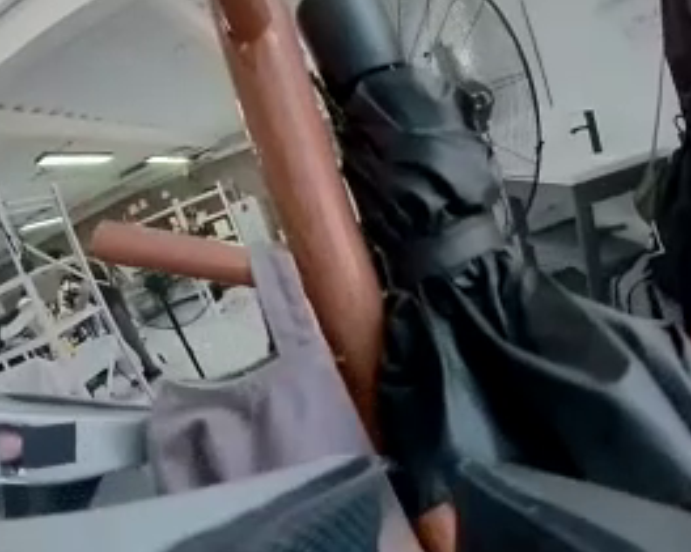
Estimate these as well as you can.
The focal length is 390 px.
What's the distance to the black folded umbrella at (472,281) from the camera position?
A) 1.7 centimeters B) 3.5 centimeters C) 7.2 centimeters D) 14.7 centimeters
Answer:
D) 14.7 centimeters
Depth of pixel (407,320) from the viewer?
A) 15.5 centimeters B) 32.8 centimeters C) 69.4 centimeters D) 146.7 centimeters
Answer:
A) 15.5 centimeters
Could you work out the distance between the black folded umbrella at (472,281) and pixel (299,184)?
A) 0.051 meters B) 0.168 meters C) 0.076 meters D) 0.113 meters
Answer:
C) 0.076 meters
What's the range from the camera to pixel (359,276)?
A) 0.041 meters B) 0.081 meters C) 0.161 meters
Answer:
C) 0.161 meters
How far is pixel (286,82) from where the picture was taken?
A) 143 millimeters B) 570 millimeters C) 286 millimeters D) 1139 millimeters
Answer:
A) 143 millimeters
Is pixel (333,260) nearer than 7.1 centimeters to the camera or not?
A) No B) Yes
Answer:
A) No
